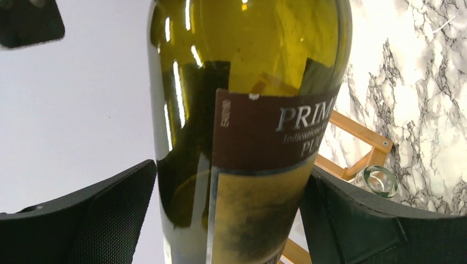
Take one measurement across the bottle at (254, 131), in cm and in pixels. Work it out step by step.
Physical size ≈ 6.5 cm
Edge pixels: (154, 131), (324, 131)
Size in pixels = 324 - 154 = 170 px
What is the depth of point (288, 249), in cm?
26.1
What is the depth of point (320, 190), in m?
0.11
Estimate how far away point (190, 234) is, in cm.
10.2
